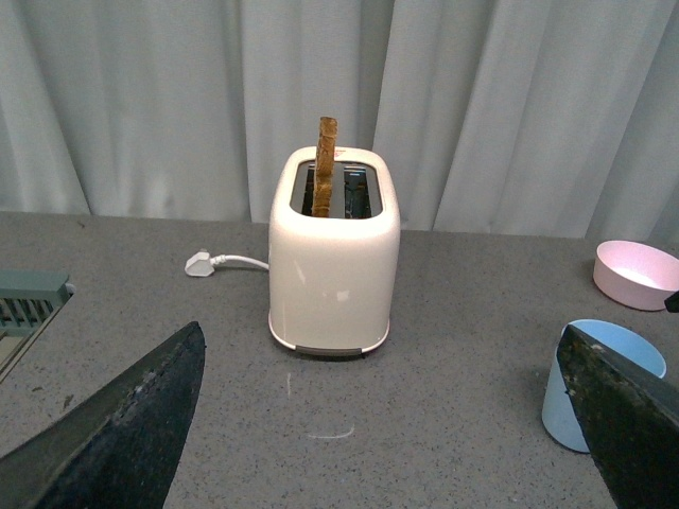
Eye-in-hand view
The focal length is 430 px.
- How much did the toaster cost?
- Can't tell from the photo.
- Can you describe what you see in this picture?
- A cream toaster with a slice of bread sticking out of it stands on a grey surface in front of a pale curtain, with a light blue cup and a pink bowl on the right and part of a grey-green rack-like object on the left.
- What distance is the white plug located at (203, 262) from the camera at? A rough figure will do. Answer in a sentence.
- Its depth is about 0.58 m.
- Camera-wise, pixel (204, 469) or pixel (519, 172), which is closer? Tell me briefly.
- Pixel (204, 469), by the look of it.
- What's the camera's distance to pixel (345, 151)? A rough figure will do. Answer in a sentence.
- That's 0.54 m.
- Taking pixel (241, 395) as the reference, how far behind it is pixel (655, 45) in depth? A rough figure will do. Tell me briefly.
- By about 0.14 m.
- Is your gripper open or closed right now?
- The gripper is open, with its two dark fingers spread wide apart.
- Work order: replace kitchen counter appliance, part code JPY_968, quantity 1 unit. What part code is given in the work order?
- The part code is JPY_968.
